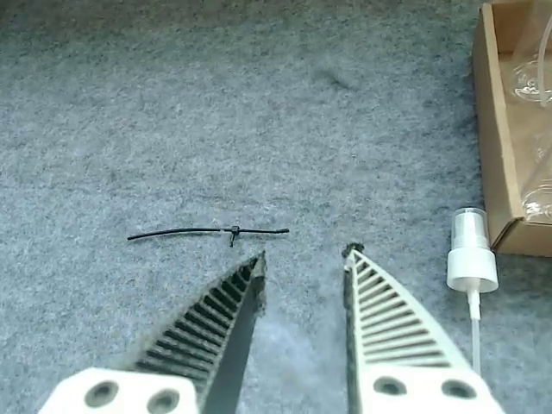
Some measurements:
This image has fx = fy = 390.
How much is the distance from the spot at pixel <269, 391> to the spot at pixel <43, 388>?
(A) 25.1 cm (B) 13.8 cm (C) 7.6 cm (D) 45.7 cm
(B)
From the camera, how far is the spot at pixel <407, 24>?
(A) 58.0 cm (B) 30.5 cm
(B)
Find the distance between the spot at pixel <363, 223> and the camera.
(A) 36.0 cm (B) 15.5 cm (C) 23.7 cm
(C)
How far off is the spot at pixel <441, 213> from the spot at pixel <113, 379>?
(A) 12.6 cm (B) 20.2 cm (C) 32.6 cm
(B)
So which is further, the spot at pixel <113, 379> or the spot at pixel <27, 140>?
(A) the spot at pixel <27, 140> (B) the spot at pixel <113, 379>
(A)
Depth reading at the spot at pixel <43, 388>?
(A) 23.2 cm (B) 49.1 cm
(A)
